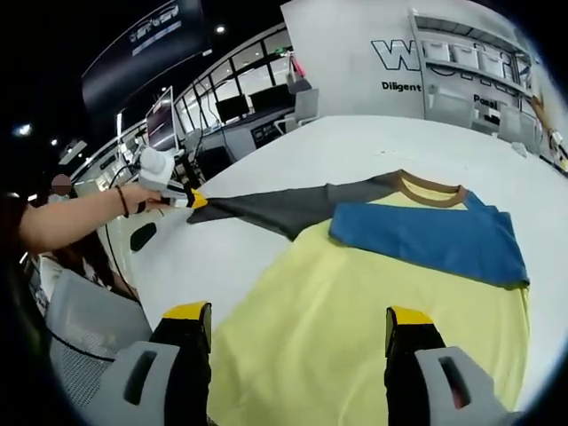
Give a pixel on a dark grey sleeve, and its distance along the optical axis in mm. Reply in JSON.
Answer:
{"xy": [284, 206], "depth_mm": 325}

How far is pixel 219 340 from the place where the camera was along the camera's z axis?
160mm

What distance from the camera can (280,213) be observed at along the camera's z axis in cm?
31.3

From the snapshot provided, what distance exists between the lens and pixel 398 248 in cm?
19.9

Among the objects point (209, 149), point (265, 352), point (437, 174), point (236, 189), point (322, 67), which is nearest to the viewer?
point (265, 352)

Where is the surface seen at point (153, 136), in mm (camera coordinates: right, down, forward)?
(-584, -356, 549)

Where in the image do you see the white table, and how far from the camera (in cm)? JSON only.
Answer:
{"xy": [355, 143], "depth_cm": 51.6}

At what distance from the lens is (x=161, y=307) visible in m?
0.21

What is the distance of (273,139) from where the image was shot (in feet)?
7.32

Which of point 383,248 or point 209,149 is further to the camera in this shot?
point 209,149

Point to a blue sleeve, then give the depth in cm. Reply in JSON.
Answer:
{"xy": [427, 235], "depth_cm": 19.8}

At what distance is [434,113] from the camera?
46.66 inches

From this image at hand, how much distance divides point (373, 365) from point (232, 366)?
13.1cm

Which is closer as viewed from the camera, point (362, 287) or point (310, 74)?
point (362, 287)

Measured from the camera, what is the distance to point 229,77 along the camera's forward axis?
332.4 centimetres

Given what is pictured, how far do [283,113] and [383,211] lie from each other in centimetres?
246.3

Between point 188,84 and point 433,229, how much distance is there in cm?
644.6

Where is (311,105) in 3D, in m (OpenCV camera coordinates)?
(0.199, -1.344, 1.848)

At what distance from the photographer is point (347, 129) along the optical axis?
0.67 metres

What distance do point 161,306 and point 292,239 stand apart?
0.23m
